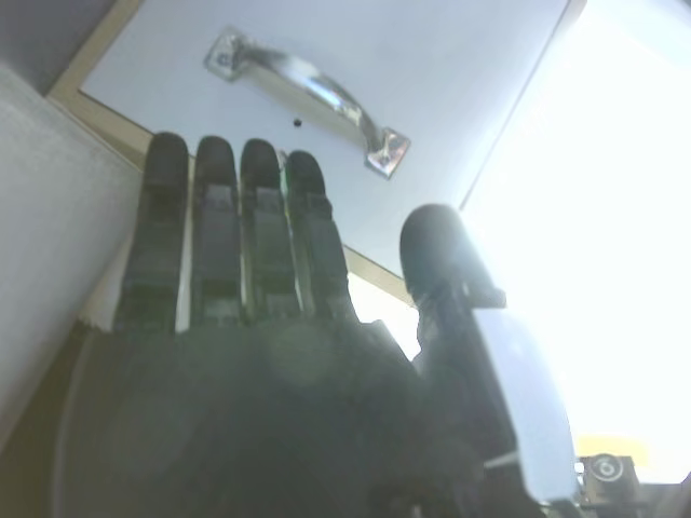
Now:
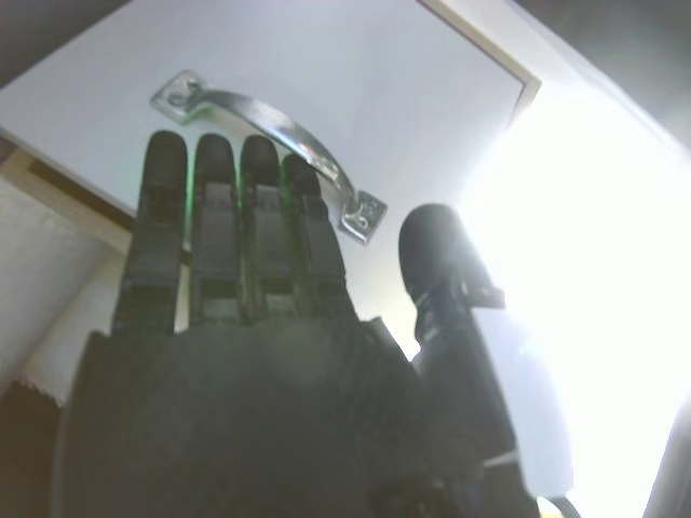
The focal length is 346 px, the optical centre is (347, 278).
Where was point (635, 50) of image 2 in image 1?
out of view
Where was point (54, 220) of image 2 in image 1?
[101, 155]
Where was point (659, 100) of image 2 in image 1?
out of view
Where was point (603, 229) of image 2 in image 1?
[659, 161]
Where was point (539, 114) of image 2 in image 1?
[590, 36]
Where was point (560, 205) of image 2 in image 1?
[613, 136]
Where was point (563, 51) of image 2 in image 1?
out of view
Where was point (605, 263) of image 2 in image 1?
[660, 198]
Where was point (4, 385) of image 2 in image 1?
[67, 324]
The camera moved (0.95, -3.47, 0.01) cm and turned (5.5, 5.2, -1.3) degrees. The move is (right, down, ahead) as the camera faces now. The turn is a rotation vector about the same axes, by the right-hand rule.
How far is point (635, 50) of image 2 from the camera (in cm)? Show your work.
In image 1: out of view, so can't triangulate
Depth by eye ≈ 58.0 cm
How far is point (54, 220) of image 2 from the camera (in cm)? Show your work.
In image 1: (101, 155)
Lens distortion: too large to triangulate
Depth by eye ≈ 26.6 cm
